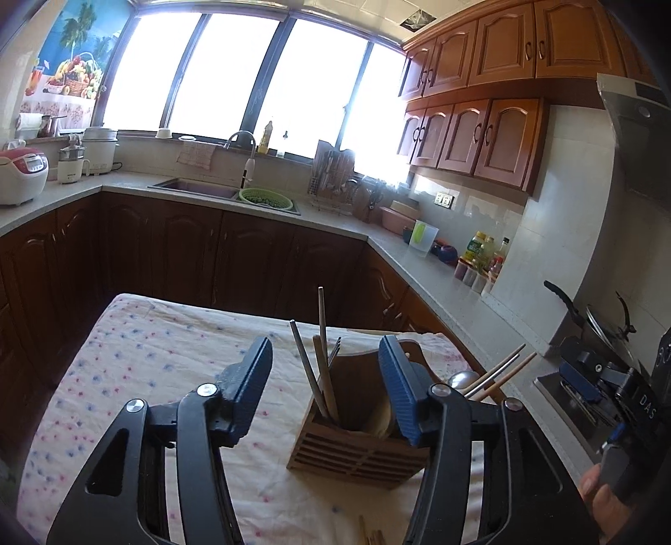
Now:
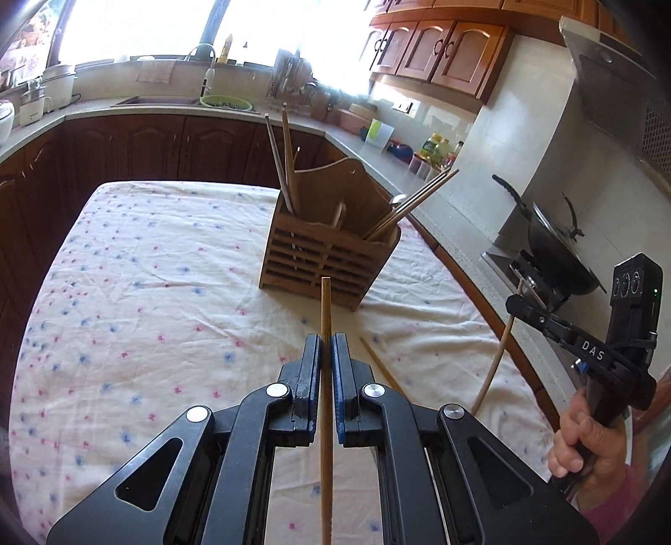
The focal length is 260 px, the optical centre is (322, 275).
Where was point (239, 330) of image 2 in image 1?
[261, 521]
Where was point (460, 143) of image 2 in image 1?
[506, 240]
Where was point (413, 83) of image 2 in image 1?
[455, 176]
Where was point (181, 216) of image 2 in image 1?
[202, 361]
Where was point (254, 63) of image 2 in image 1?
[295, 155]
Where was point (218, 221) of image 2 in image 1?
hidden
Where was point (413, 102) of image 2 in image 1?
[454, 194]
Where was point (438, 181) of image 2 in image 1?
[510, 366]
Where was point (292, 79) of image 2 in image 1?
[333, 175]
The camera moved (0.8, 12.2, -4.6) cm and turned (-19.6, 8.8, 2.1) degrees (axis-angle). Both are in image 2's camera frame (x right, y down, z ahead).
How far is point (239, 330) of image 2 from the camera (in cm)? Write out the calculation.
In image 1: (261, 521)
Lens distortion: too large to triangulate
Depth by eye ≈ 27.8 cm
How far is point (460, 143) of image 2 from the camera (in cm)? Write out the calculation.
In image 1: (506, 240)
Lens distortion: too large to triangulate
Depth by eye ≈ 105.7 cm
